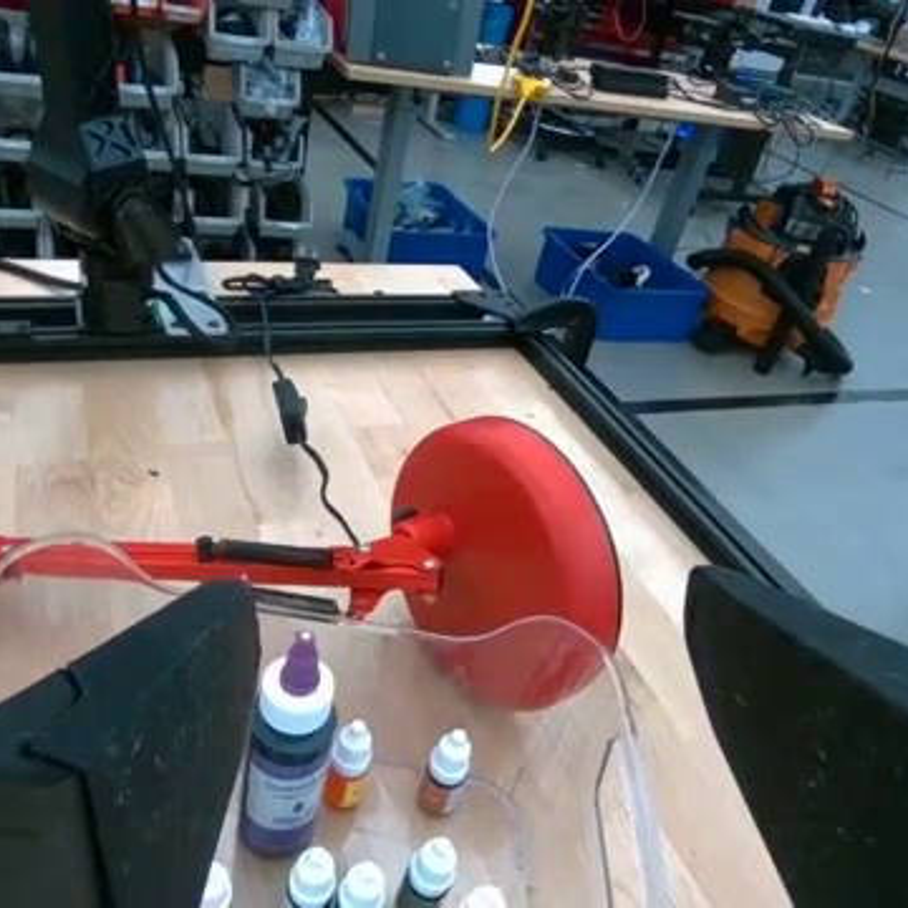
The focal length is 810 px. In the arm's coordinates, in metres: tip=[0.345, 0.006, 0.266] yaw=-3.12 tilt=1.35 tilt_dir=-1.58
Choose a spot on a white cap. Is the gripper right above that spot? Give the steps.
White cap: pixel (319, 871)
Going straight down, the gripper lands: below the image
Offset right in the image ≈ -0.009 m
Offset up in the image ≈ 0.091 m
Image right, in the arm's axes = (cos(yaw), sin(yaw)) = (cos(-3.12), sin(-3.12)) = (-1.000, -0.022)
Image up, in the arm's axes = (-sin(yaw), cos(yaw)) = (0.022, -1.000)
Move = offset right · image right + offset up · image up = -0.009 · (-1.000, -0.022) + 0.091 · (0.022, -1.000) = (0.011, -0.091) m
Target = tip + move = (0.345, 0.006) + (0.011, -0.091) = (0.356, -0.085) m
Length of the move = √(0.011² + (-0.091)²) = 0.092 m
Lined up (within 0.02 m)? 0.092 ≥ 0.02, so no
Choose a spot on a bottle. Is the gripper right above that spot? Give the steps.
Bottle: pixel (288, 745)
Going straight down, the gripper lands: below the image
Offset right in the image ≈ -0.026 m
Offset up in the image ≈ 0.115 m
Image right, in the arm's axes = (cos(yaw), sin(yaw)) = (cos(-3.12), sin(-3.12)) = (-1.000, -0.022)
Image up, in the arm's axes = (-sin(yaw), cos(yaw)) = (0.022, -1.000)
Move = offset right · image right + offset up · image up = -0.026 · (-1.000, -0.022) + 0.115 · (0.022, -1.000) = (0.029, -0.114) m
Target = tip + move = (0.345, 0.006) + (0.029, -0.114) = (0.374, -0.108) m
Length of the move = √(0.029² + (-0.114)²) = 0.118 m
Lined up (within 0.02 m)? 0.118 ≥ 0.02, so no
